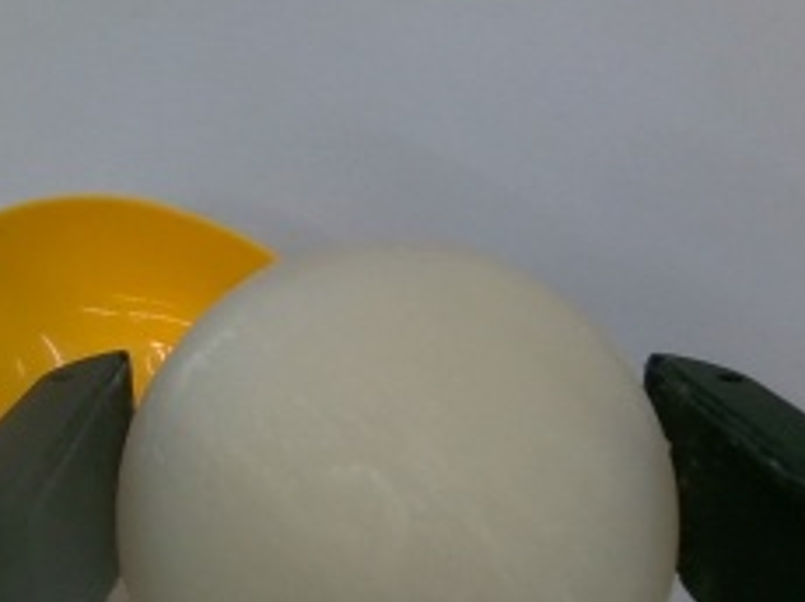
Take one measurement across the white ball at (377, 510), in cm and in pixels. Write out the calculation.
Physical size ≈ 6.0 cm
Opposite edges: (120, 510), (673, 510)
Size in pixels = 673 − 120 = 553 px
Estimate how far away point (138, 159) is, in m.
0.262
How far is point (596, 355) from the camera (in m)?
0.086
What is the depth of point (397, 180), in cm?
24.6
